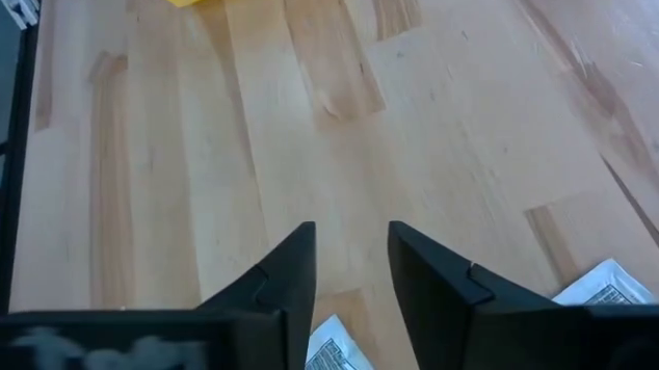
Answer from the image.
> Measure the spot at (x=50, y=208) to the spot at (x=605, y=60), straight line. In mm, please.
I get 359 millimeters.
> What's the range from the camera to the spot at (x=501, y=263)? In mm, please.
It's roughly 159 millimeters from the lens.
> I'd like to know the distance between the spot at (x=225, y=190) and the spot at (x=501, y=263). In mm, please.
Roughly 157 millimeters in a straight line.
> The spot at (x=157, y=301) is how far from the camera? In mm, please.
About 196 millimeters.
